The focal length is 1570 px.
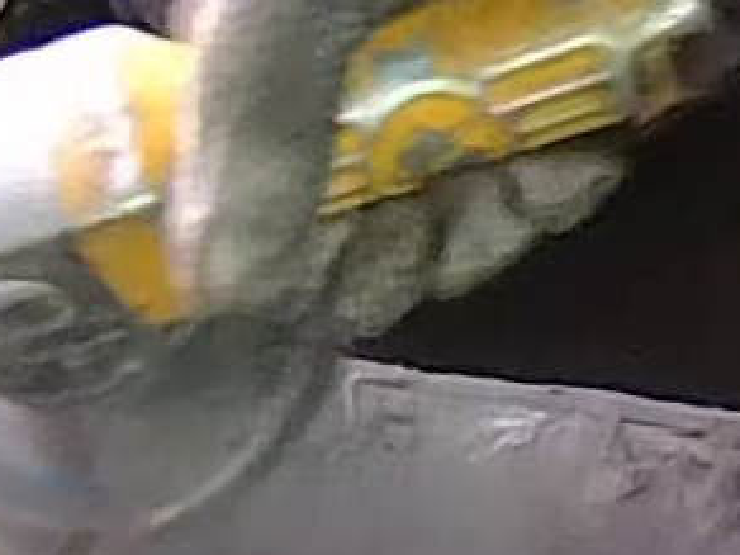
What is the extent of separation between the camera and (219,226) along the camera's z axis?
0.28 m

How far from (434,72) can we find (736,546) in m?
0.17

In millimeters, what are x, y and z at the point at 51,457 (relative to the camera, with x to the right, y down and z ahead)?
(-72, 40, 352)

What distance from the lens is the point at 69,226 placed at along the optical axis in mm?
294

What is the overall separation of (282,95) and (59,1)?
401 millimetres

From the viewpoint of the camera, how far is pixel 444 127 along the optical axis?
29.7cm

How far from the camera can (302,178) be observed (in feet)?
0.93

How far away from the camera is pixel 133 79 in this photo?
0.987 feet

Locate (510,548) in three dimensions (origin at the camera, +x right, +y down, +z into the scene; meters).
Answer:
(0.036, 0.069, 0.395)

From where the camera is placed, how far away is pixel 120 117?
29.8 centimetres

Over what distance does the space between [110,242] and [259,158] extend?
0.04 meters

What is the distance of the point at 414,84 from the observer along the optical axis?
29.2cm

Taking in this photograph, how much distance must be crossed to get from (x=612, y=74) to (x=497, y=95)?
0.02 meters

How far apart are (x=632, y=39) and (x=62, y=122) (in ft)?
0.36

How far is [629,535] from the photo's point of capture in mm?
395

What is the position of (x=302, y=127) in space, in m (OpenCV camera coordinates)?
(-0.012, -0.027, 0.283)

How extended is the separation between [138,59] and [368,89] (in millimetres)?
48

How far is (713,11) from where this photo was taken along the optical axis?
11.59 inches
